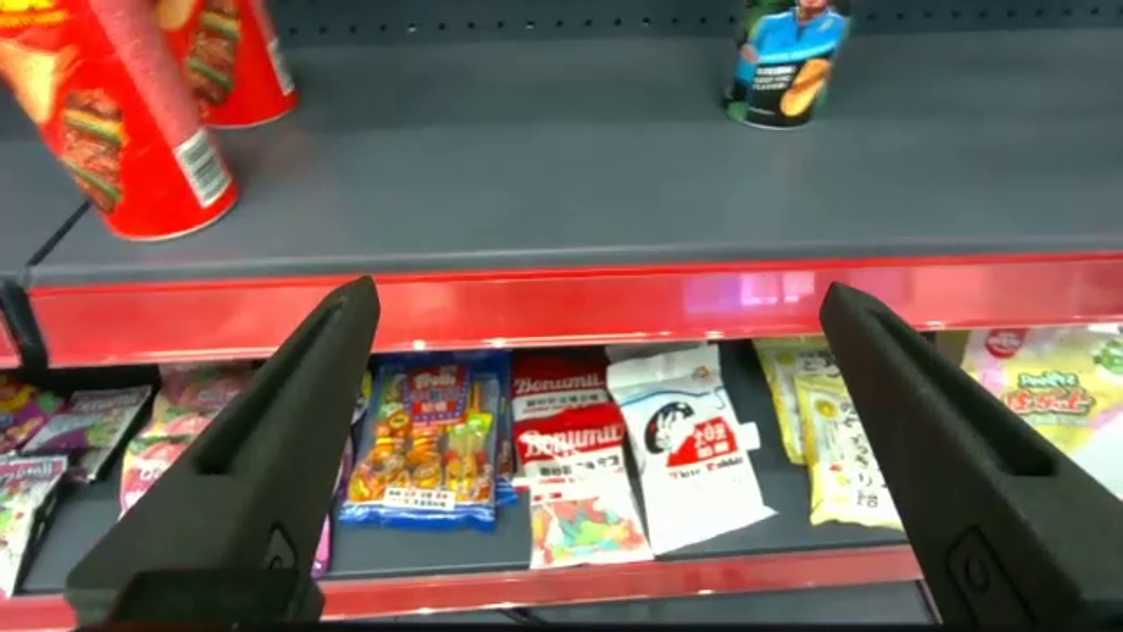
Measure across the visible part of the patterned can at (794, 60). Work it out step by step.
Real size ≈ 5.7 cm
Endpoints: (739, 48), (830, 69)
Apparent size = √((830 − 739)² + (69 − 48)²) = 93 px
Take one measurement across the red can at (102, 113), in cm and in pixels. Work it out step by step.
Real size ≈ 6.6 cm
Endpoints: (46, 141), (179, 77)
Apparent size = √((179 − 46)² + (141 − 77)²) = 148 px
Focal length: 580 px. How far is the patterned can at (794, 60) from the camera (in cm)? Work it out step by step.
Depth = focal length × real size / apparent size = 580 × 5.7 / 93 = 35.5 cm
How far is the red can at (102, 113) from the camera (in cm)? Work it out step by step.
Depth = focal length × real size / apparent size = 580 × 6.6 / 148 = 25.9 cm
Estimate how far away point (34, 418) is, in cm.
68.6
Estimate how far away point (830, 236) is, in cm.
30.1
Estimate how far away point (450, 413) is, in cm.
67.2
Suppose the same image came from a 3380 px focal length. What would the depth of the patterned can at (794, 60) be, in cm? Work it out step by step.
Depth = focal length × real size / apparent size = 3380 × 5.7 / 93 = 207.2 cm
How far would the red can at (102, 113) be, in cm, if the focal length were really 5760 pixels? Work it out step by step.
Depth = focal length × real size / apparent size = 5760 × 6.6 / 148 = 256.9 cm
